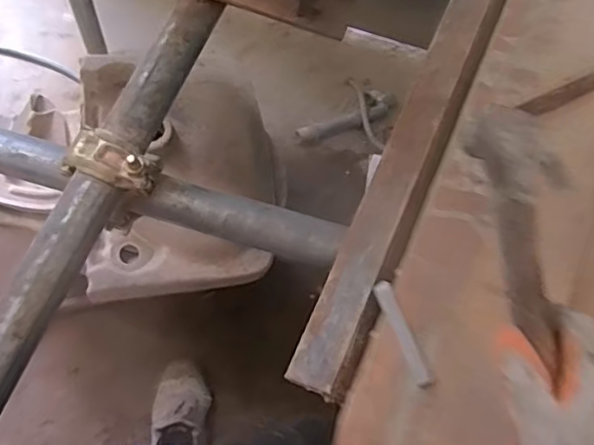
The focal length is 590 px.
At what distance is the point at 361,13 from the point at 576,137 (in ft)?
2.83

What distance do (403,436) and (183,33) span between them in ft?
1.35

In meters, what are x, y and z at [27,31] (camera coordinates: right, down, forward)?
(-0.768, -0.542, 1.584)

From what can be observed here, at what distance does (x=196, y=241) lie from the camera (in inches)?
36.67

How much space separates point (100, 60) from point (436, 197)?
26.36 inches

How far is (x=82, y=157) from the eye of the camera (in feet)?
1.70

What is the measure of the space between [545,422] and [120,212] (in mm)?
406

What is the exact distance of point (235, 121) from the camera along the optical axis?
99.5 cm

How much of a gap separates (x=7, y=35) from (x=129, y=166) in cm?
133.4

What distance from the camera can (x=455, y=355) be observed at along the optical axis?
512 mm

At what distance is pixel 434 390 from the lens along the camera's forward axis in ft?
1.65

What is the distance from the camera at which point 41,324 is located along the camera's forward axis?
0.49m

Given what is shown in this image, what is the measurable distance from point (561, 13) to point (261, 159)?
1.691 ft

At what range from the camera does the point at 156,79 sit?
21.57 inches

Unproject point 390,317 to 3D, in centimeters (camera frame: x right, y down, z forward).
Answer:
(7.5, 7.8, 51.4)

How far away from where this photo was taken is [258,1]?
57.3cm

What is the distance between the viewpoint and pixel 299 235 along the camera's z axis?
0.60m

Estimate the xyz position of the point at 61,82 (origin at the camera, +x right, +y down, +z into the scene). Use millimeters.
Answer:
(-649, -385, 1550)
